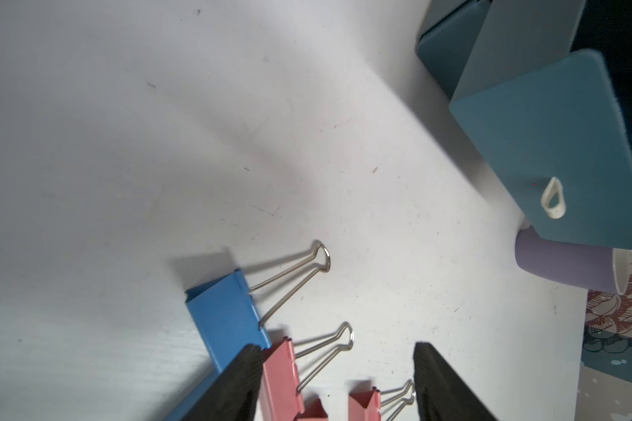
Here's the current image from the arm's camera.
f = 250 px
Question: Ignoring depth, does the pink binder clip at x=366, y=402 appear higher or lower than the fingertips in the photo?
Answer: The pink binder clip at x=366, y=402 is lower in the photo.

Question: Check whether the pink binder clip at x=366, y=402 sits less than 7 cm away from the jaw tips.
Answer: nope

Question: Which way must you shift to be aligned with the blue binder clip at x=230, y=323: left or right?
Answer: With the gripper as reference, the blue binder clip at x=230, y=323 sits to the left.

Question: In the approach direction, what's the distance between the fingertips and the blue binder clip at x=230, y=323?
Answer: The approach-axis offset between the TCP and the blue binder clip at x=230, y=323 is 0.036 m.

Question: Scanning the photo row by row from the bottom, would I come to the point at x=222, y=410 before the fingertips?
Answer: Yep.

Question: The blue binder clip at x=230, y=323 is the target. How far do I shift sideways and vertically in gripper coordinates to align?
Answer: Aligning the claw with the blue binder clip at x=230, y=323 in the gripper's own frame takes 0.062 m to the left and 0.028 m down.

